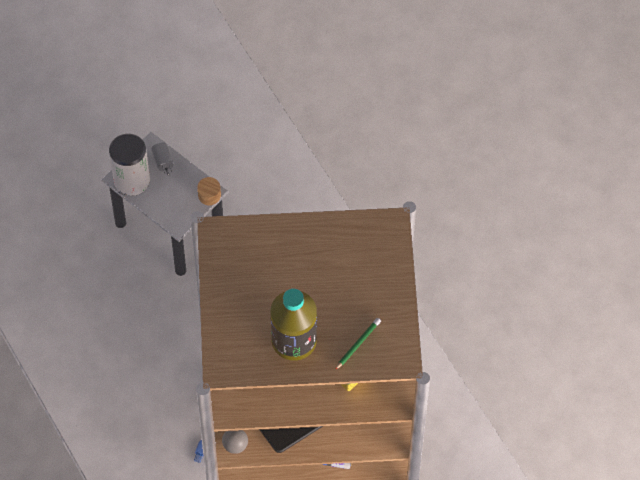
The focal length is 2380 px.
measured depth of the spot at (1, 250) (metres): 4.46
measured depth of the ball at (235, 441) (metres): 3.88
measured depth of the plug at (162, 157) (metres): 4.33
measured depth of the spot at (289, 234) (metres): 3.73
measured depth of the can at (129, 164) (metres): 4.21
